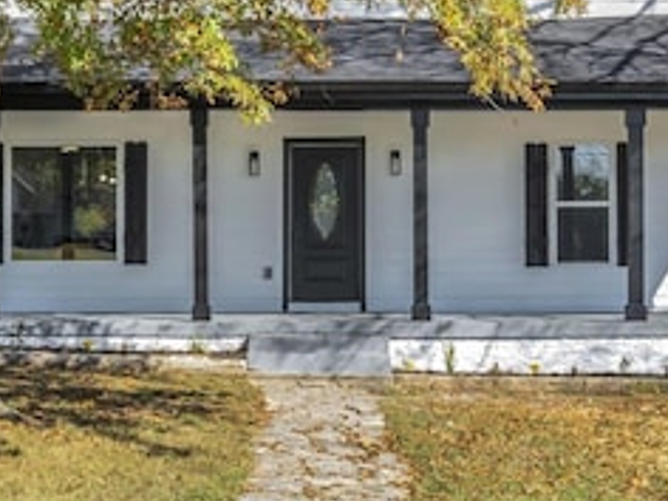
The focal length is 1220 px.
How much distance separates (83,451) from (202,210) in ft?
16.2

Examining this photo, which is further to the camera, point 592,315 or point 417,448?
point 592,315

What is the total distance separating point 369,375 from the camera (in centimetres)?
1208

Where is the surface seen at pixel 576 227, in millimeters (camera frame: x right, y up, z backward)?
(2787, 265, -14247)

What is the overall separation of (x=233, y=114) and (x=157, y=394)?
13.3 feet

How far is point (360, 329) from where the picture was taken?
40.6 feet

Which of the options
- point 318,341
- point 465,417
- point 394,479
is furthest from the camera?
point 318,341

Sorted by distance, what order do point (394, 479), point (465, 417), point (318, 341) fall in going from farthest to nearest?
point (318, 341) > point (465, 417) > point (394, 479)

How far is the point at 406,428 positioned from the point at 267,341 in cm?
315

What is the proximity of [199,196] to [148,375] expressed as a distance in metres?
2.00

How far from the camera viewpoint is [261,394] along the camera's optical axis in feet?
35.2

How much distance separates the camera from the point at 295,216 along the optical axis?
14.1m

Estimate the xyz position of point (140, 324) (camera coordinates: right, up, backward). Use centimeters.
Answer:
(-204, -77, -1271)

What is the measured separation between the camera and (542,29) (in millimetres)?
14238

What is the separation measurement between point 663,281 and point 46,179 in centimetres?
728

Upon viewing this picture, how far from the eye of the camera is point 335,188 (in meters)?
14.2

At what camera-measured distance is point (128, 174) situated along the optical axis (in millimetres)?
13848

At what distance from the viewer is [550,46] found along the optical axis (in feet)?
44.9

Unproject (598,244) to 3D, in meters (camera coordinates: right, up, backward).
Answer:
(3.05, 0.07, -14.27)

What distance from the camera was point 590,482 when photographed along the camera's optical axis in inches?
298

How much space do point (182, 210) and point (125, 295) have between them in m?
1.18

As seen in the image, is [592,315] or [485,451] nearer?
[485,451]

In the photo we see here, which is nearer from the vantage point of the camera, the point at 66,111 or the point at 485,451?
the point at 485,451
